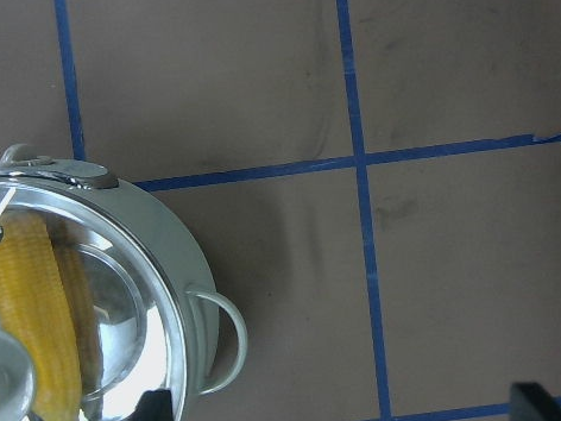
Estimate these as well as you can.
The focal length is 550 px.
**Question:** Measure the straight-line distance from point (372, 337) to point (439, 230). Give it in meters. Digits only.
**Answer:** 0.112

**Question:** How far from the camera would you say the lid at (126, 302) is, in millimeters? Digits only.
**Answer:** 451

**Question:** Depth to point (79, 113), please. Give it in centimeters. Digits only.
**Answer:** 48.2

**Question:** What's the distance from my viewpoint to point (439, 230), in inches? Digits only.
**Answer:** 18.9

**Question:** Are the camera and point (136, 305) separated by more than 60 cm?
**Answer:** No

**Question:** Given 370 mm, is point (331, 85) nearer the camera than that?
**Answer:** No

